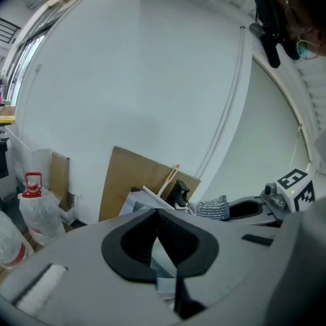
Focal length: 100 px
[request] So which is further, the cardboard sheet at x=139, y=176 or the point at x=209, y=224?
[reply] cardboard sheet at x=139, y=176
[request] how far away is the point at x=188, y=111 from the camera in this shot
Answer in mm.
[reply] 550
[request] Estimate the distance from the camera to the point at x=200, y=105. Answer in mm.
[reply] 544
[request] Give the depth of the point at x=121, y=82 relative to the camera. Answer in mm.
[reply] 467
